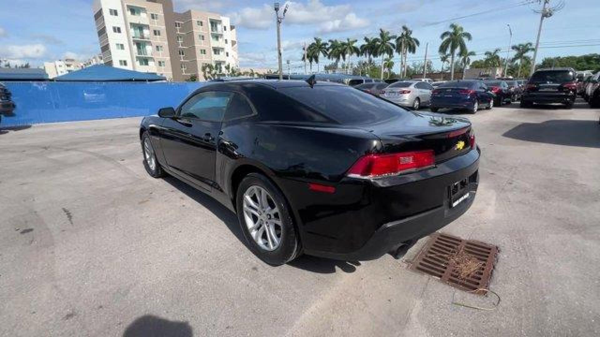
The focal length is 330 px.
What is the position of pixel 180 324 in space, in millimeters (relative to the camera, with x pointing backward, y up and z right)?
(-2111, -1015, -778)

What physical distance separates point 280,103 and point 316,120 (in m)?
0.44

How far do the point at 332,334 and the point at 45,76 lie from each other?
43.6m

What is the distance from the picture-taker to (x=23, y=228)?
11.6 feet

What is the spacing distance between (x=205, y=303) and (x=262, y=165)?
1074 millimetres

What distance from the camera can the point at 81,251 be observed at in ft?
9.91

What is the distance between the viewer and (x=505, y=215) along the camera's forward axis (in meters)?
3.59

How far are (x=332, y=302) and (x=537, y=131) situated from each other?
29.7 ft

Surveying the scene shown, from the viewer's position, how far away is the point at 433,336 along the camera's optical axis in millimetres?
1965

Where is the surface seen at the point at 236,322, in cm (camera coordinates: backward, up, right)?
(-212, -100, -41)

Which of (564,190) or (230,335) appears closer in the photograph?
(230,335)

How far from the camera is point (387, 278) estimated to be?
2.54 metres

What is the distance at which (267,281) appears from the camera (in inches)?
99.3

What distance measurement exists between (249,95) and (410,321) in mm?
2258

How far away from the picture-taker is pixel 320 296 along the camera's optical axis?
2.35 metres

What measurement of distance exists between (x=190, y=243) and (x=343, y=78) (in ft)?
67.3

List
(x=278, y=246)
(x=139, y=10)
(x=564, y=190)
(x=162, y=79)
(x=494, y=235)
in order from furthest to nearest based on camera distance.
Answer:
(x=139, y=10) → (x=162, y=79) → (x=564, y=190) → (x=494, y=235) → (x=278, y=246)

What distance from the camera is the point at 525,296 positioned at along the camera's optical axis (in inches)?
89.9

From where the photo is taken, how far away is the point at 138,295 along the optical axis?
7.83 ft

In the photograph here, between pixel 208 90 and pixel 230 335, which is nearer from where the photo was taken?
pixel 230 335

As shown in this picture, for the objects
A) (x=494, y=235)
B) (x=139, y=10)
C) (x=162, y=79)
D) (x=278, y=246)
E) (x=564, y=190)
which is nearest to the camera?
(x=278, y=246)

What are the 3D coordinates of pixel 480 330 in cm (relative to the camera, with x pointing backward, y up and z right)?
(-200, -100, 111)

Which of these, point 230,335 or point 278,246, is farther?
point 278,246
